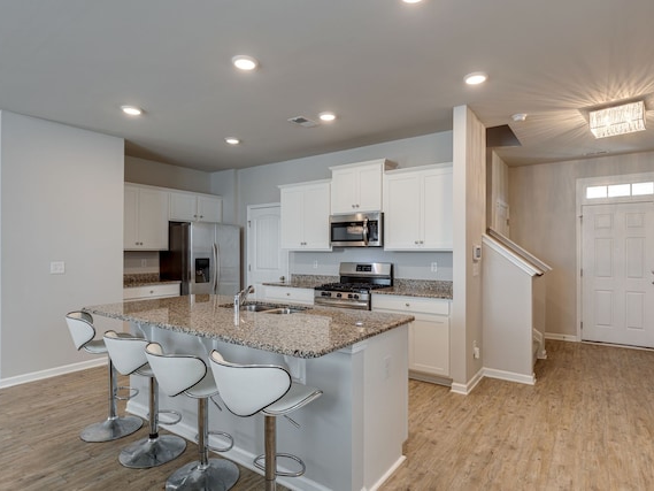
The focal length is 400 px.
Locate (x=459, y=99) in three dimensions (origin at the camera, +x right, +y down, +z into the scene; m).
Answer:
(1.14, -1.26, 3.43)

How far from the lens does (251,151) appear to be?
531cm

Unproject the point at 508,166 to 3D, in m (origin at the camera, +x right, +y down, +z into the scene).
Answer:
(2.78, -1.21, 6.09)

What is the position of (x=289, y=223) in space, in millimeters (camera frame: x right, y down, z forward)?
(-518, -298, 5418)

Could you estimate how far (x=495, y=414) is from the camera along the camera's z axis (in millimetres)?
3211

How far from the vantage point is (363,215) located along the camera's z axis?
15.2ft

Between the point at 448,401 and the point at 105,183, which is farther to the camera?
the point at 105,183

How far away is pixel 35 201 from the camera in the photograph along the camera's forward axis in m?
3.93

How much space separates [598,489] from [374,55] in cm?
294

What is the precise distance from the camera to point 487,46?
2.55 m

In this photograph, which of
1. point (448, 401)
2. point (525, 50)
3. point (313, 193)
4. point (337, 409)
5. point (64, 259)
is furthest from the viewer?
point (313, 193)

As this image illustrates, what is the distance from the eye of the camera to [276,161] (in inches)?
235

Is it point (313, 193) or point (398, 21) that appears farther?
point (313, 193)

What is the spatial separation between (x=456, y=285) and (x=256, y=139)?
283 cm

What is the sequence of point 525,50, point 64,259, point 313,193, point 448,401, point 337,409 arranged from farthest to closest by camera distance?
point 313,193 > point 64,259 > point 448,401 > point 525,50 > point 337,409

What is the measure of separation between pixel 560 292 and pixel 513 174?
191cm

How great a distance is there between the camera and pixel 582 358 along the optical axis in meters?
4.88

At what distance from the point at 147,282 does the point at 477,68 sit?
4.80 m

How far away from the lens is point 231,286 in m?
6.13

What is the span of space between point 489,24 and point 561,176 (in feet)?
14.1

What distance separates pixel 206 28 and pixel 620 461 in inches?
145

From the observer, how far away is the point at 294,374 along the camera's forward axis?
7.36ft

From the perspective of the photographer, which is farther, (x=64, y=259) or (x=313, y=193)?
(x=313, y=193)
